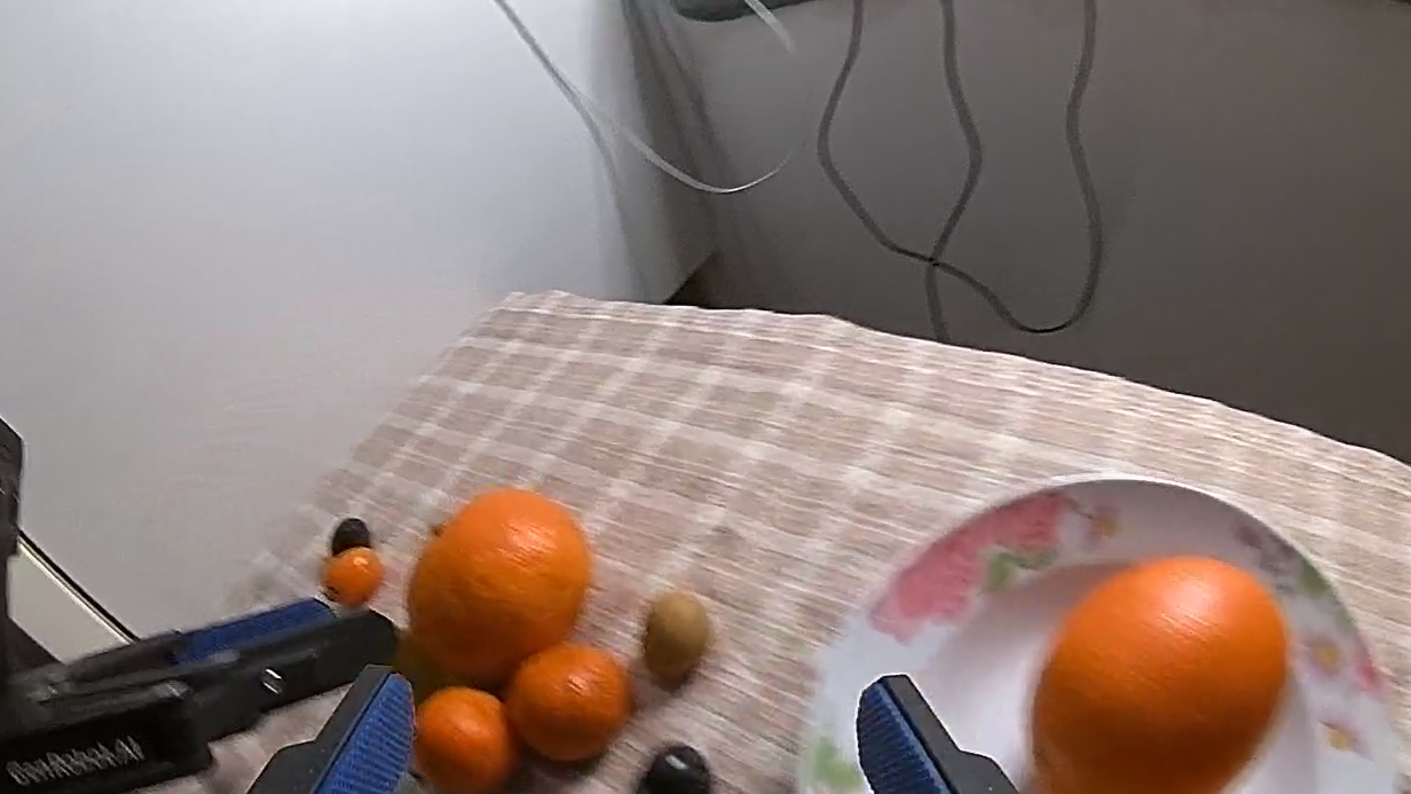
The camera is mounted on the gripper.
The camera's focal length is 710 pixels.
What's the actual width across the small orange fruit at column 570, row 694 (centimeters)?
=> 3.8 centimeters.
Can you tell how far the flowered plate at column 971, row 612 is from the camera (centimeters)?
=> 19.2 centimeters.
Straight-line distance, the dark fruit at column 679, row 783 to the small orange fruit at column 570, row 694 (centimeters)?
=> 4.4 centimeters.
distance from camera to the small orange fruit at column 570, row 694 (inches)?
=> 8.4 inches.
